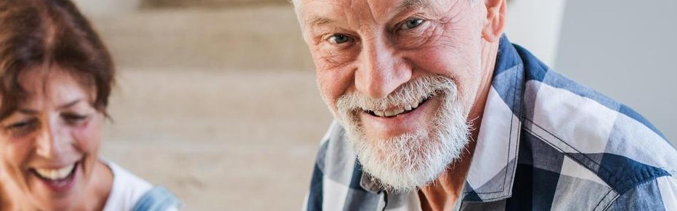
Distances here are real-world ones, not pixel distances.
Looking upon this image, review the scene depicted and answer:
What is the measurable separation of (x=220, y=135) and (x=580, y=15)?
1.02 metres

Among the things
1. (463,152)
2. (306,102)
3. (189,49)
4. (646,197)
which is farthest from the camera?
(189,49)

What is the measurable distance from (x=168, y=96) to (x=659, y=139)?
5.27 ft

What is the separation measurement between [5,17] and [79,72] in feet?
0.43

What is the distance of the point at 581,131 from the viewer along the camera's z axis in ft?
3.52

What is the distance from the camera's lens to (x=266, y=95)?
2.38 metres

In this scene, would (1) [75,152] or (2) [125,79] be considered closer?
(1) [75,152]

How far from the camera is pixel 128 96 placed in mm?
2456

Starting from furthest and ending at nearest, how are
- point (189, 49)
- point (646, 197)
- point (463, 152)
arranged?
point (189, 49)
point (463, 152)
point (646, 197)

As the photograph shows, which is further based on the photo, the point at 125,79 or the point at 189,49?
the point at 189,49

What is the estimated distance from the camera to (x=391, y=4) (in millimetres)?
1020

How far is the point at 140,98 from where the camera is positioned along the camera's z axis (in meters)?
2.45

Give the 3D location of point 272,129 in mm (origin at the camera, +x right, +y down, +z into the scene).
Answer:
(-163, 59, 2326)

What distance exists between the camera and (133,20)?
2.92 m

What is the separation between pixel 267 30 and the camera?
2.78 m

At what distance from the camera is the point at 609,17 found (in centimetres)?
167

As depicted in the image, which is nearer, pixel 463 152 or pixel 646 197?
pixel 646 197

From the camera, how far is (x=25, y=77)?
130 cm

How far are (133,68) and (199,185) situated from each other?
702mm

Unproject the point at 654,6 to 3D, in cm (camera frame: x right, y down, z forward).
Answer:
(49, -16, 153)

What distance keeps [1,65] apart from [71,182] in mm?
207

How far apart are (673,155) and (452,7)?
0.27 meters

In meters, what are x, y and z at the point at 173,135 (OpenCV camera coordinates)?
(-0.42, 0.08, 2.38)
